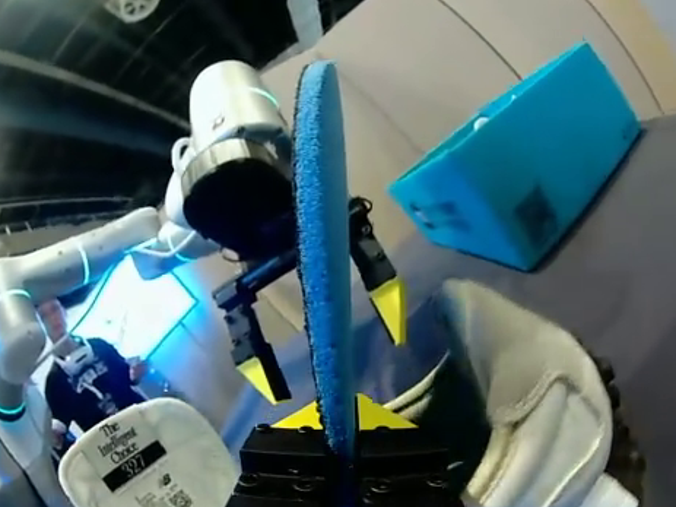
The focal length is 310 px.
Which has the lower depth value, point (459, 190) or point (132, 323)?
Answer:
Point (459, 190).
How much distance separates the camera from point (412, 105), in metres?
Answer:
1.62 m.
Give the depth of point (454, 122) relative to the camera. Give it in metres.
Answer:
1.59 m.
